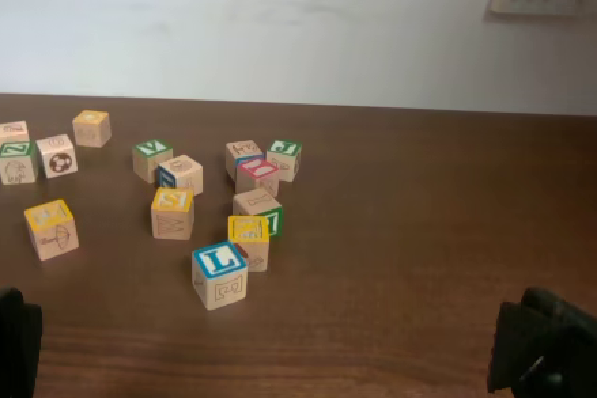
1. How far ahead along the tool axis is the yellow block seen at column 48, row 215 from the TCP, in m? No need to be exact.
0.22 meters
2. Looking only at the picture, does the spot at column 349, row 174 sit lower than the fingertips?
no
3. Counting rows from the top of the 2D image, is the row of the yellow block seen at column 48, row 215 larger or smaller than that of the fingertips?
smaller
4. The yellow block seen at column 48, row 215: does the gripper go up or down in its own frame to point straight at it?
down
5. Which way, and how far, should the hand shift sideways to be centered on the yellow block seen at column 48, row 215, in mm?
left by 153 millimeters
